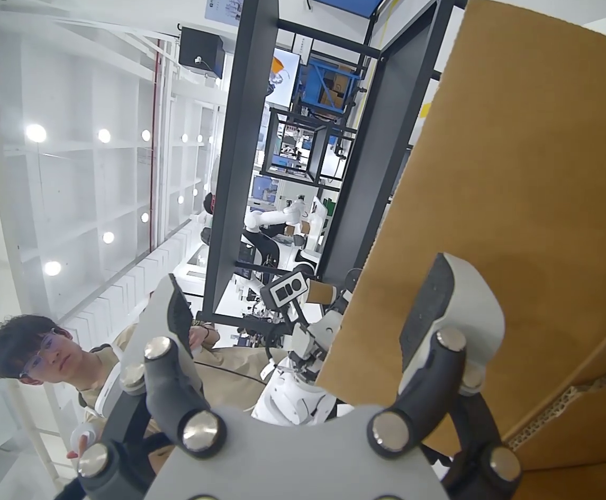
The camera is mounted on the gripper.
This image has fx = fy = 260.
Distance from camera: which is greater, the spot at [256, 17] or the spot at [40, 244]?
A) the spot at [256, 17] B) the spot at [40, 244]
B
Give the depth of the spot at [569, 73] relative to the camera.
A) 13.3 cm B) 8.2 cm
B
Depth order question: does the spot at [315, 79] come after the spot at [387, 477] going away from the camera?
A) Yes B) No
A
Compared with the spot at [102, 376], is the spot at [452, 372] closer to the camera?
A) No B) Yes
B
